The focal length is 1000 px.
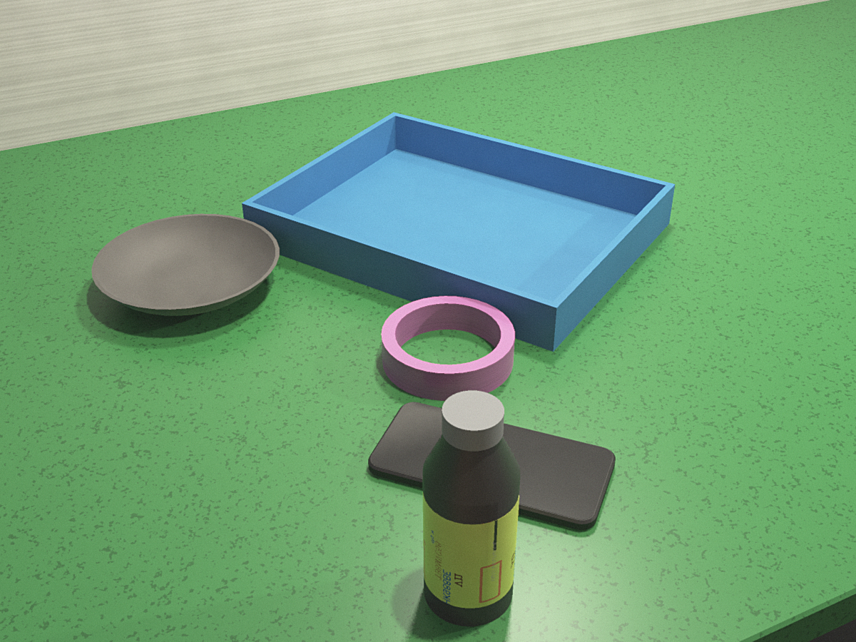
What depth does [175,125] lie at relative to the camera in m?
1.079

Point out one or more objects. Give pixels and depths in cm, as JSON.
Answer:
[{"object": "bowl", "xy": [185, 264], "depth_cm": 83.5}]

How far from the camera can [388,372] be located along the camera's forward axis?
712 mm

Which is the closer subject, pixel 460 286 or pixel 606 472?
pixel 606 472

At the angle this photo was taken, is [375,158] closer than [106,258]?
No

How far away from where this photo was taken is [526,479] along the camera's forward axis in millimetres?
617

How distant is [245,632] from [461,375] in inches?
9.01

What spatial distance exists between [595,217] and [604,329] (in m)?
0.170

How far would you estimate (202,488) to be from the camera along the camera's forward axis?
2.044 feet

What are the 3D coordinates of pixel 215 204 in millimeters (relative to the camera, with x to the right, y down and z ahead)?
(-197, -108, 930)

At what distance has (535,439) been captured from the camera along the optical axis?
647 mm

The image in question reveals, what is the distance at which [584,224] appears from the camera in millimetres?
890

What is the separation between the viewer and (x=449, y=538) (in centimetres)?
50.2

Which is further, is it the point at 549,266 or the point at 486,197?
the point at 486,197

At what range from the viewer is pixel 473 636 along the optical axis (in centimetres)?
53.1

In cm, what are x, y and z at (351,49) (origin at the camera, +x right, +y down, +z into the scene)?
(-8.7, -30.9, 114.2)

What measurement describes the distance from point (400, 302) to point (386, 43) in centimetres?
47.5

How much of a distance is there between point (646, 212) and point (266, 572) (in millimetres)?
446
